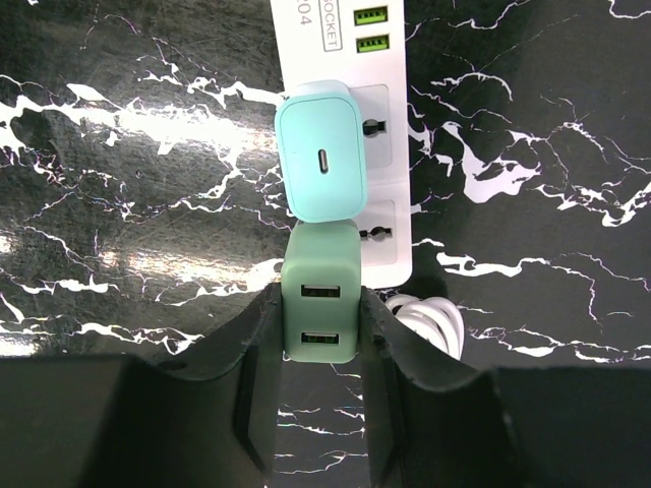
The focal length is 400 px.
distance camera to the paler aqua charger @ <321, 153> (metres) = 0.13
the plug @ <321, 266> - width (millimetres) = 25
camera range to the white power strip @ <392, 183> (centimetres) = 18
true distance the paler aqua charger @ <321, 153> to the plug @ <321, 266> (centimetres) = 4
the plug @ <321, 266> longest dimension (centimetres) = 5
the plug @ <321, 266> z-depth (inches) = 5
